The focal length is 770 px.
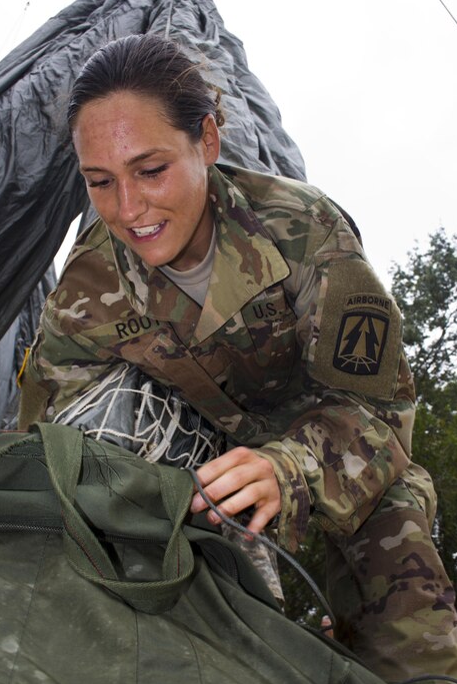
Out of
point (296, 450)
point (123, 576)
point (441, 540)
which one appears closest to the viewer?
point (123, 576)

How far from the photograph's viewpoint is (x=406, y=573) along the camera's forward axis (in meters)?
1.53

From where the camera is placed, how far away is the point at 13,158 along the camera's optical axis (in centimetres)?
296

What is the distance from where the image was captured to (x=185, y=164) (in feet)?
5.27

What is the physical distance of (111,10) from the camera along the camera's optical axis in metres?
3.53

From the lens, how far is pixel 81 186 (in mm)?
3130

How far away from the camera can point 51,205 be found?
3088 millimetres

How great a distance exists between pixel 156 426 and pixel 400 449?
50cm

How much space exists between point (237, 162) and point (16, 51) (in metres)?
1.23

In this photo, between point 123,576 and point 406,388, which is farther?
point 406,388

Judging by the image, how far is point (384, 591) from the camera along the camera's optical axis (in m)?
1.53

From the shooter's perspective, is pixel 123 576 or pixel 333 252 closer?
pixel 123 576

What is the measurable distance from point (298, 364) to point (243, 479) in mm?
717

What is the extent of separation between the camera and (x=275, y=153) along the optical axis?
3264mm

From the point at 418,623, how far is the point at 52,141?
2285 millimetres

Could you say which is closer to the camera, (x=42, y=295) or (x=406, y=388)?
(x=406, y=388)

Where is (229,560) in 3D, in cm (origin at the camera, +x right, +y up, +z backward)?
(0, -32, -111)

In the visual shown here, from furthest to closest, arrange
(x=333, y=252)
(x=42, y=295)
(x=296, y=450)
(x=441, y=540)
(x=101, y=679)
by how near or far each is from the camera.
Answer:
(x=441, y=540) → (x=42, y=295) → (x=333, y=252) → (x=296, y=450) → (x=101, y=679)

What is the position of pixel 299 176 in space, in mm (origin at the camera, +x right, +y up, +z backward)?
(305, 714, -3311)

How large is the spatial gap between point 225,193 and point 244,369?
421mm

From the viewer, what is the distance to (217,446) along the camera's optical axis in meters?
1.81

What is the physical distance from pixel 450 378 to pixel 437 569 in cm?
1248

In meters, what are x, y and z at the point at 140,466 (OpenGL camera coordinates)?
(-0.13, -0.19, -1.16)
